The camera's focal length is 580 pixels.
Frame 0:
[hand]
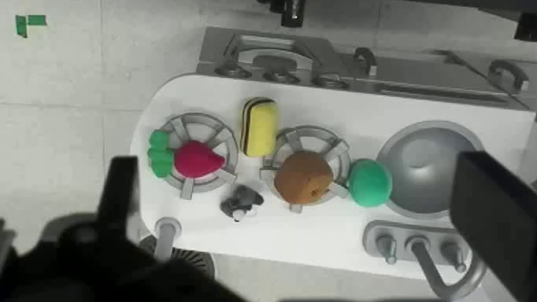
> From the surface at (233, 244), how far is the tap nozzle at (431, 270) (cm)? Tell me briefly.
30.8 cm
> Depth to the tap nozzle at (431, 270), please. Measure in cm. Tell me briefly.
That's 92.0 cm.
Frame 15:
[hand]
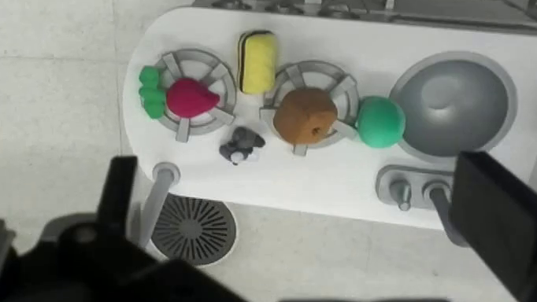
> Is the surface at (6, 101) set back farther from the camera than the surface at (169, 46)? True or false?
true
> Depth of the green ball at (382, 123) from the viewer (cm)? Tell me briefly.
Maybe 79.9 cm.
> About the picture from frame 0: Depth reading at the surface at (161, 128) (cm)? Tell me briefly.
I'd estimate 87.2 cm.
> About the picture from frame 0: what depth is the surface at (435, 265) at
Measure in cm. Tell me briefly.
Looks like 97.7 cm.
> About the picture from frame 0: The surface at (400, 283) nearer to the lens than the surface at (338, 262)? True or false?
false
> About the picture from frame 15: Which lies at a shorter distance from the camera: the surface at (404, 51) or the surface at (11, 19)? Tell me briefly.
The surface at (404, 51), it seems.
